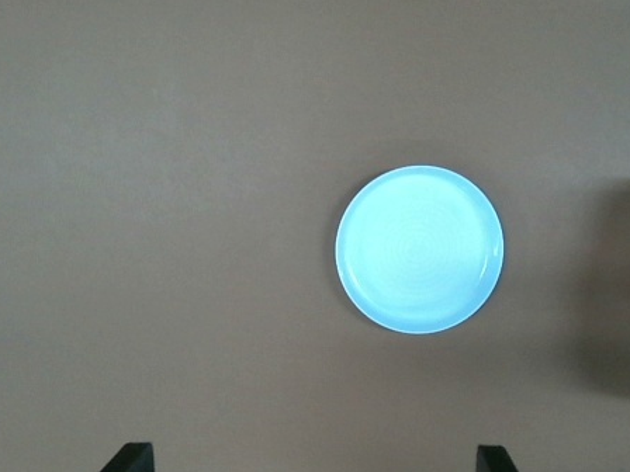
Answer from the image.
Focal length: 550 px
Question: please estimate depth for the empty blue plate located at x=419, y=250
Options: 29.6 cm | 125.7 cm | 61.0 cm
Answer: 61.0 cm

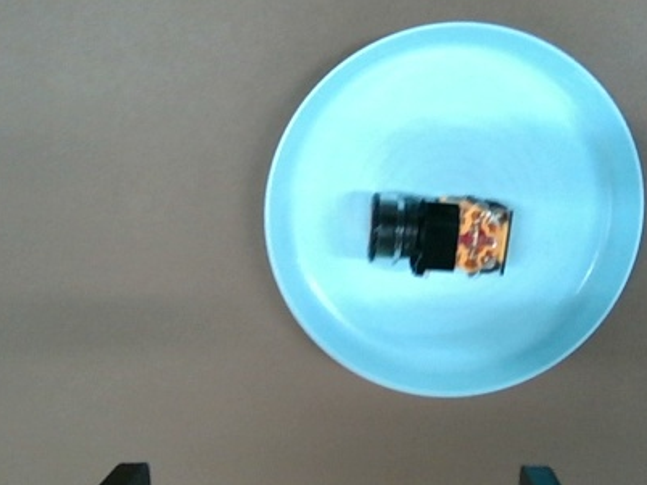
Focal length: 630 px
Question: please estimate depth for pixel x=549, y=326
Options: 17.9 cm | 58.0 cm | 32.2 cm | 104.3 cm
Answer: 32.2 cm

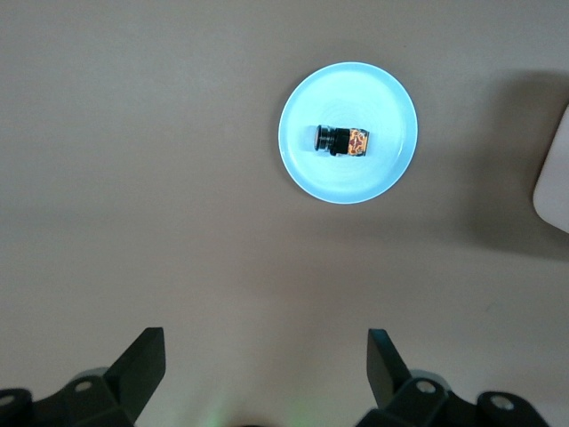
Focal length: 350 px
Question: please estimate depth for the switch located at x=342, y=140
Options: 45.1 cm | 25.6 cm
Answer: 45.1 cm

